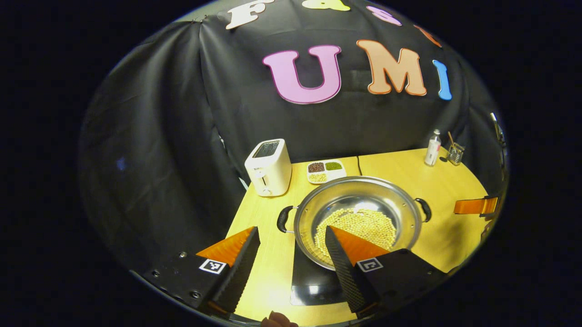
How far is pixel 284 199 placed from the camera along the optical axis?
0.491m

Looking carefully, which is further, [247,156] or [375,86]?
[247,156]

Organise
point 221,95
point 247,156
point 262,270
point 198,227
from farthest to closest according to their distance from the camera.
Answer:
point 247,156 → point 221,95 → point 198,227 → point 262,270

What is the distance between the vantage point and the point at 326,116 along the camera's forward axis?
558 millimetres

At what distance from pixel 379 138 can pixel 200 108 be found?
83.3 centimetres

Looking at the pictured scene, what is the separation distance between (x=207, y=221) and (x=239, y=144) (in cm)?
44.3

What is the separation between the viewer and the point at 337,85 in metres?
0.458

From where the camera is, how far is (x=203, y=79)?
18.86 inches

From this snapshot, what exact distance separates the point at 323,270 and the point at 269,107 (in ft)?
2.158

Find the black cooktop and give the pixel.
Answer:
[313, 277]

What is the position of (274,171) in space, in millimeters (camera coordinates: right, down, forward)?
(-51, 21, 452)

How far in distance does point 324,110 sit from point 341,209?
42.9cm

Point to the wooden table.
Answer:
[437, 181]

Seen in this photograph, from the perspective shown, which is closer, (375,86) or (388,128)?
(375,86)

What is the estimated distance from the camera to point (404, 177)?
444 millimetres

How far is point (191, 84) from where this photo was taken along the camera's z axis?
429 millimetres

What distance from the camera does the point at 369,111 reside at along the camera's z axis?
50.3 cm

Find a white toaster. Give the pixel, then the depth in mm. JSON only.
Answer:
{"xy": [269, 167], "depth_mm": 440}

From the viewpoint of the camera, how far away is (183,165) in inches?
17.55

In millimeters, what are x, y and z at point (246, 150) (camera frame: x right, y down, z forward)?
(-223, -84, 693)
